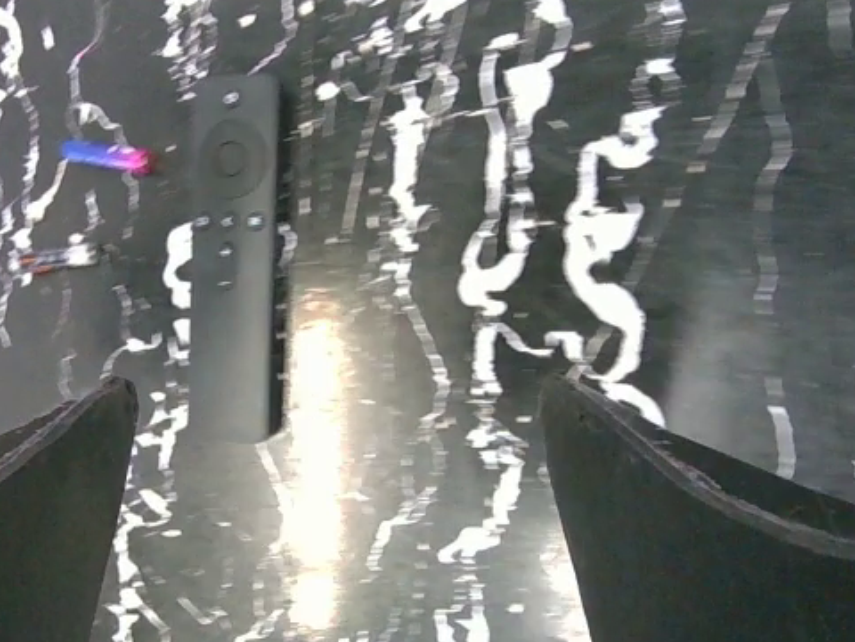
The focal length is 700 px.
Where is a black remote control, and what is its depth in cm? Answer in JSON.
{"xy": [236, 106], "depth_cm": 28.5}
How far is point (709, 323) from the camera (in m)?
0.246
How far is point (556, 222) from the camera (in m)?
0.261
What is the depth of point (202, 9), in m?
0.300
